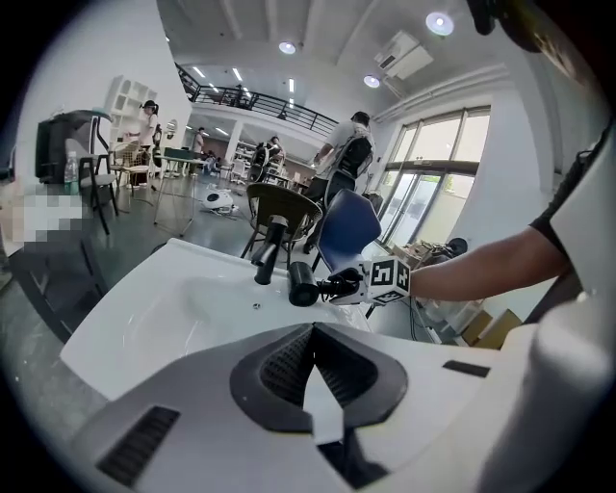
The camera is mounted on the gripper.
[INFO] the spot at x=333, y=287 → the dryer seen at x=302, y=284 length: 9 cm
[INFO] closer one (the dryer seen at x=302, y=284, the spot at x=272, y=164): the dryer seen at x=302, y=284
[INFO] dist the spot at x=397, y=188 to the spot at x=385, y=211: 79 cm
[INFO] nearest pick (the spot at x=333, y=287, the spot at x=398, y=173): the spot at x=333, y=287
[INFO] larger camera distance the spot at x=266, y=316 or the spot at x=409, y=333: the spot at x=409, y=333
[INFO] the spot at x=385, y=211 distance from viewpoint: 412 cm
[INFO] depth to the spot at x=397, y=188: 382 cm
